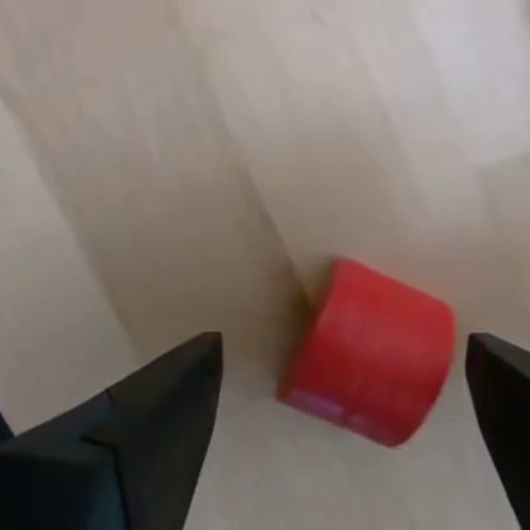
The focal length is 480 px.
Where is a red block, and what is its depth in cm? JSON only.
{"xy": [367, 354], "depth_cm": 9.6}
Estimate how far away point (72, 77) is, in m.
0.107
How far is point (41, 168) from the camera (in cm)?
11.1
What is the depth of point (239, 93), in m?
0.105
